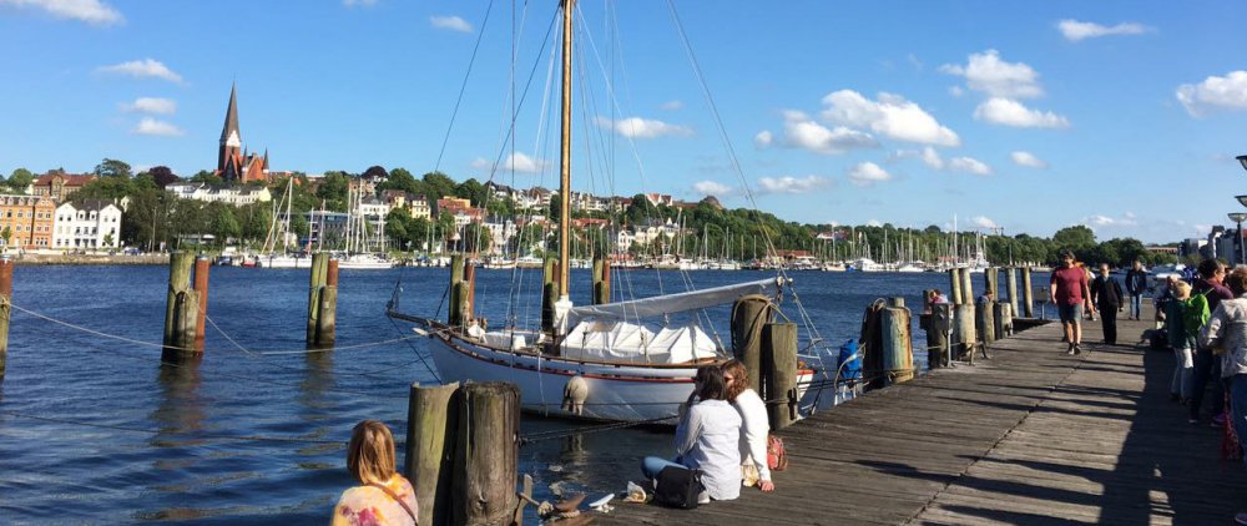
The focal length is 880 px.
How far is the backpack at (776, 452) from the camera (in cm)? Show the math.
Edge pixels: (776, 435), (777, 470)
True size ~ 31.4 cm
Size in pixels = sqrt((777 - 776)**2 + (470 - 435)**2) = 35 px
Depth = focal length * true size / size in pixels = 880 * 31.4 / 35 = 789.5 cm
